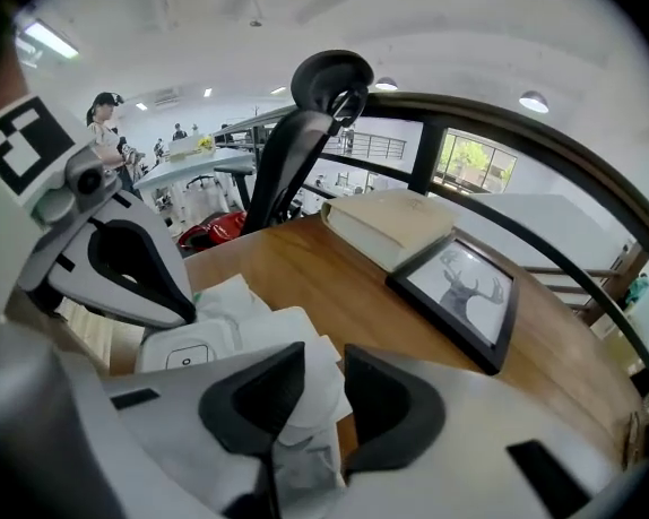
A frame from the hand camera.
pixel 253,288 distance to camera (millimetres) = 179
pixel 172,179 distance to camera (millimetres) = 767
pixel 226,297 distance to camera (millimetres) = 126
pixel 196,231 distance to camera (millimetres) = 699
